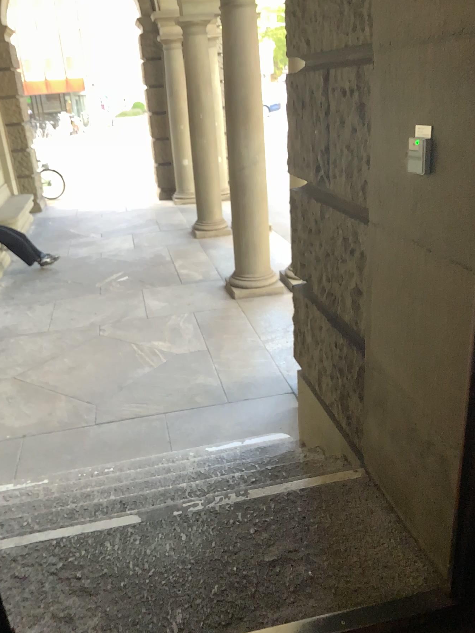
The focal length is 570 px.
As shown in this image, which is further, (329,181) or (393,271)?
(329,181)

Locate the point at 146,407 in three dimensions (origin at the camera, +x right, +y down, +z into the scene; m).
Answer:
(-0.68, 0.68, 4.26)

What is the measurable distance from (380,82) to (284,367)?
3228mm

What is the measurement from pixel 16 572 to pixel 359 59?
2.01m

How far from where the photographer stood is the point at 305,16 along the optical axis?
2.18 metres

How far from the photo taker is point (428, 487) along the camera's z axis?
1.68 metres

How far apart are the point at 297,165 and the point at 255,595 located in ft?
5.48

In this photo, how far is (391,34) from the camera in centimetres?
153

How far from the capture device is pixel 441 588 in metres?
1.62

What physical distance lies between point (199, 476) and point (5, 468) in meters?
1.68

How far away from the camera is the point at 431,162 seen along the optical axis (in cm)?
141

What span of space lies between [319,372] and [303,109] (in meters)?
1.20

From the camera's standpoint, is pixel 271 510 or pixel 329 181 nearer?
pixel 271 510

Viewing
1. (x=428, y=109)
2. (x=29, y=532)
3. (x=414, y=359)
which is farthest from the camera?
(x=29, y=532)

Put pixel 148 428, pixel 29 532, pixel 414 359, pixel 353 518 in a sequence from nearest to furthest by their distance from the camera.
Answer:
1. pixel 414 359
2. pixel 353 518
3. pixel 29 532
4. pixel 148 428

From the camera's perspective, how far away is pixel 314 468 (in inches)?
95.5

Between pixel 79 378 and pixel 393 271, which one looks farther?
pixel 79 378

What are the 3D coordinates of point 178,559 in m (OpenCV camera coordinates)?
(-0.19, 0.77, 1.82)

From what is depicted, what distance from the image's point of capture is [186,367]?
15.8ft

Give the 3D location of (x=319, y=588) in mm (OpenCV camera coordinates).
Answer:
(240, 797, 1674)

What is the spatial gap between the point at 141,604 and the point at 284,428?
222 centimetres

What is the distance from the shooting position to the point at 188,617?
63.6 inches

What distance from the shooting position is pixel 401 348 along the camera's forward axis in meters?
1.76
